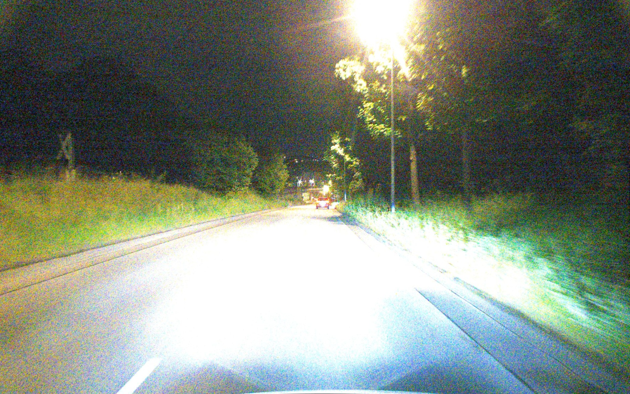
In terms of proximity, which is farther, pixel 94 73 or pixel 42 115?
pixel 94 73

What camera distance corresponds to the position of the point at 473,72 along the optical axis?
1516 cm

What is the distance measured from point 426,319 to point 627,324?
271 centimetres

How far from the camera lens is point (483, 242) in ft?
30.5

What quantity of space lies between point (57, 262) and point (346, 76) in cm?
1651

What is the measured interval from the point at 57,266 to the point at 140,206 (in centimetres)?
1117

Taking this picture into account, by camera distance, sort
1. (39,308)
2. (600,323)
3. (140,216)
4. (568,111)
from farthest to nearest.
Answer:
(568,111), (140,216), (39,308), (600,323)

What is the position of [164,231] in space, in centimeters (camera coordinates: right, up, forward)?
(-556, -130, 1894)

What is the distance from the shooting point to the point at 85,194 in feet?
60.7

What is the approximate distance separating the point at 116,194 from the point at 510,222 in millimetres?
14496

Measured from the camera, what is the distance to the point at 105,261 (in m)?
12.2

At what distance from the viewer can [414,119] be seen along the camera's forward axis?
24.6 meters

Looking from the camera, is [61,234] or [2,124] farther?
[2,124]

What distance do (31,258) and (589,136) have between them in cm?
1552

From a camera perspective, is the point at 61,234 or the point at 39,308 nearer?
the point at 39,308

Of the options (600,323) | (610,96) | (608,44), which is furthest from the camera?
(610,96)

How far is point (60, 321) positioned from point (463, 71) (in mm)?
13499

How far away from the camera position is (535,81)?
69.2 feet

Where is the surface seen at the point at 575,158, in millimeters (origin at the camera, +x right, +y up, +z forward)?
(10114, 1325, 20964)

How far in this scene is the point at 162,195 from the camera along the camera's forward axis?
26075mm

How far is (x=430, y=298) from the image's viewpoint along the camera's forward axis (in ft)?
26.8

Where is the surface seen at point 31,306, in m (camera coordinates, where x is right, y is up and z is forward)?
(-3.95, -1.47, 7.24)

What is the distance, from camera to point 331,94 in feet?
114
